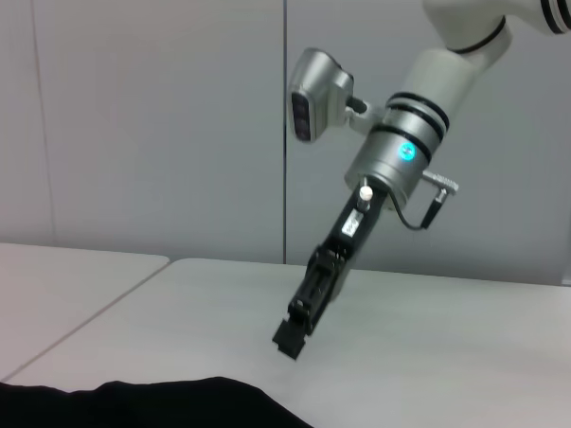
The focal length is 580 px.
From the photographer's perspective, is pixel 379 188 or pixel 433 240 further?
pixel 433 240

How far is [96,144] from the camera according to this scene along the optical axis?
876mm

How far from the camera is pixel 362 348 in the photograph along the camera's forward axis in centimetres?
57.3

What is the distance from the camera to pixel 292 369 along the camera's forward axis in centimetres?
53.2

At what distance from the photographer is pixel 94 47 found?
839 mm

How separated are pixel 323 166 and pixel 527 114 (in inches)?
10.64

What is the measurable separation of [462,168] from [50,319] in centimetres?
54.3

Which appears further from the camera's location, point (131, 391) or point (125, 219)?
point (125, 219)

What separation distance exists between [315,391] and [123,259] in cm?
44.6

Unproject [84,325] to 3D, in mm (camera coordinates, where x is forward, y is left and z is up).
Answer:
(626, 219, -121)

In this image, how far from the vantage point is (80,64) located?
0.849m

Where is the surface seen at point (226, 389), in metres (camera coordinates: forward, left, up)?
(0.473, 0.048, -0.145)

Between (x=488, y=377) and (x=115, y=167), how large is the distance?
1.994 ft

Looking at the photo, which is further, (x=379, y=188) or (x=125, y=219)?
(x=125, y=219)

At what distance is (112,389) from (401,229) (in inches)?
18.76

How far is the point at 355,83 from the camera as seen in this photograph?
2.576 ft

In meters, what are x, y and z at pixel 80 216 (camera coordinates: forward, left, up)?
(0.910, 0.325, -0.004)

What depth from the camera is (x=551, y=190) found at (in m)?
0.762

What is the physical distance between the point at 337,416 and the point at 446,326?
21.5cm

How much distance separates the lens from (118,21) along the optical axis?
82.3cm

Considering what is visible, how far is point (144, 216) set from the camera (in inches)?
35.10
